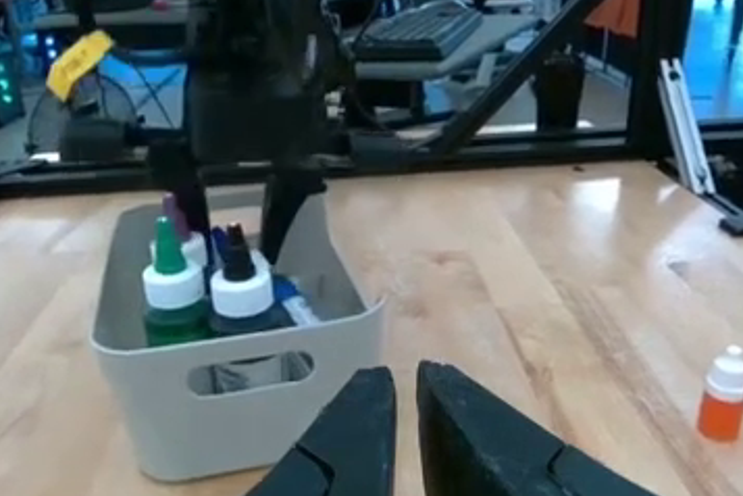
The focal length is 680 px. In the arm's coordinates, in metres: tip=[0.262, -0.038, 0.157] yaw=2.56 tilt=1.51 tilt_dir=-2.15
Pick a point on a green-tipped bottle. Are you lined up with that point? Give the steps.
Green-tipped bottle: pixel (169, 280)
Spot straight below the gripper: below the picture
Offset right in the picture ≈ -0.086 m
Offset up in the picture ≈ 0.179 m
Picture right, in the arm's axes = (cos(yaw), sin(yaw)) = (cos(2.56), sin(2.56)) = (-0.836, 0.549)
Picture up, in the arm's axes = (-sin(yaw), cos(yaw)) = (-0.549, -0.836)
Move = offset right × picture right + offset up × picture up = -0.086 × (-0.836, 0.549) + 0.179 × (-0.549, -0.836) = (-0.026, -0.197) m
Goal = tip + move = (0.262, -0.038) + (-0.026, -0.197) = (0.236, -0.235) m
Length of the move = √((-0.026)² + (-0.197)²) = 0.199 m
Lined up (within 0.02 m)? 0.199 ≥ 0.02, so no
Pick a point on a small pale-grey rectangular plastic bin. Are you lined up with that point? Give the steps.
Small pale-grey rectangular plastic bin: pixel (209, 388)
Spot straight below the gripper: below the picture
Offset right in the picture ≈ -0.072 m
Offset up in the picture ≈ 0.166 m
Picture right, in the arm's axes = (cos(yaw), sin(yaw)) = (cos(2.56), sin(2.56)) = (-0.836, 0.549)
Picture up, in the arm's axes = (-sin(yaw), cos(yaw)) = (-0.549, -0.836)
Move = offset right × picture right + offset up × picture up = -0.072 × (-0.836, 0.549) + 0.166 × (-0.549, -0.836) = (-0.031, -0.178) m
Goal = tip + move = (0.262, -0.038) + (-0.031, -0.178) = (0.231, -0.216) m
Length of the move = √((-0.031)² + (-0.178)²) = 0.181 m
Lined up (within 0.02 m)? 0.181 ≥ 0.02, so no
